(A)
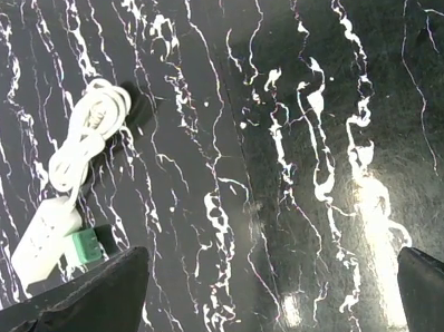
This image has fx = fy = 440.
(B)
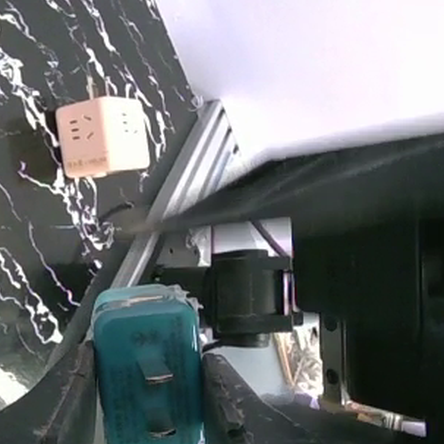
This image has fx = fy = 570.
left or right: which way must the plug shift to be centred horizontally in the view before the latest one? right
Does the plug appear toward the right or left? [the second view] left
